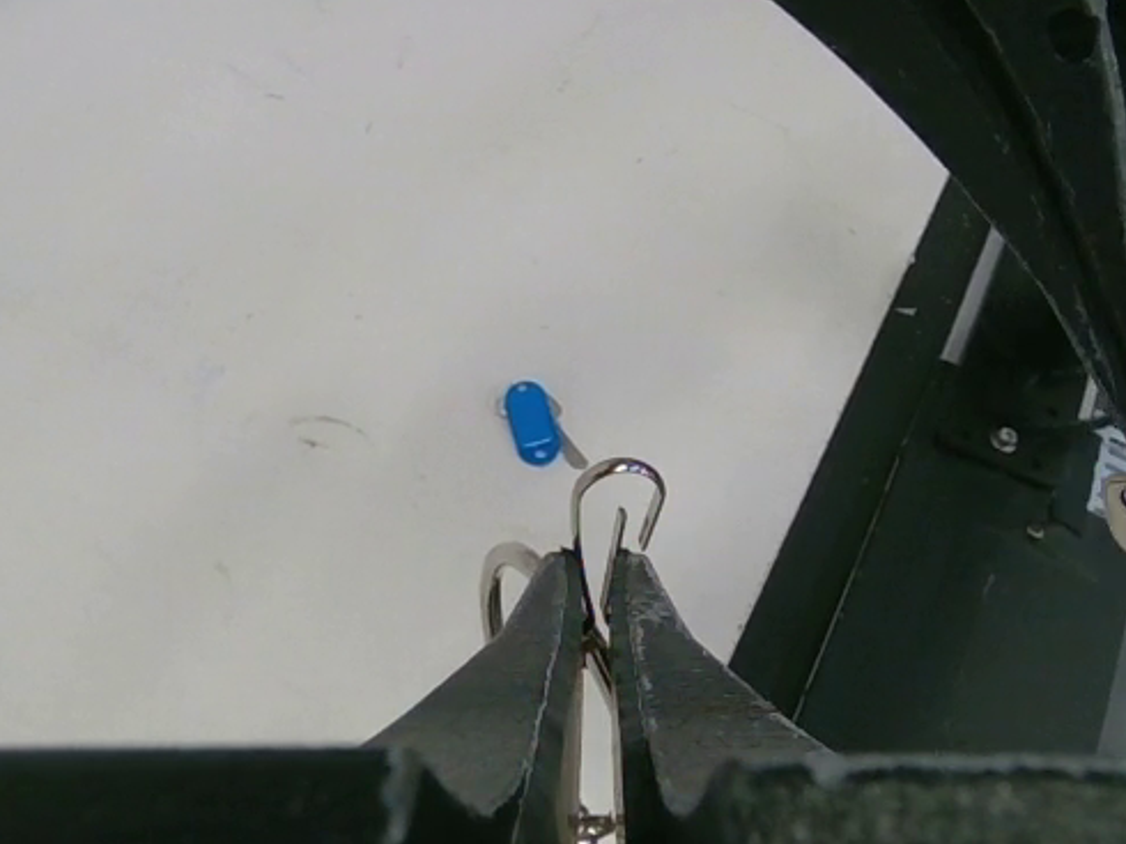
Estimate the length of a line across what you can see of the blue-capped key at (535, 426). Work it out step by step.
Actual size: about 4.6 cm
Endpoints: (520, 383), (548, 464)
Apparent size = sqrt((548 - 520)^2 + (464 - 383)^2) = 86 px
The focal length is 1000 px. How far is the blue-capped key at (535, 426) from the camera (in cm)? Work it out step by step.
Depth = focal length * actual size / apparent size = 1000 * 4.6 / 86 = 53.5 cm
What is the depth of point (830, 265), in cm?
60.1
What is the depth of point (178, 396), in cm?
51.1
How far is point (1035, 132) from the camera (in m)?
0.177
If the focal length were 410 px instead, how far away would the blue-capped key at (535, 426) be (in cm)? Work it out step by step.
Depth = focal length * actual size / apparent size = 410 * 4.6 / 86 = 21.9 cm
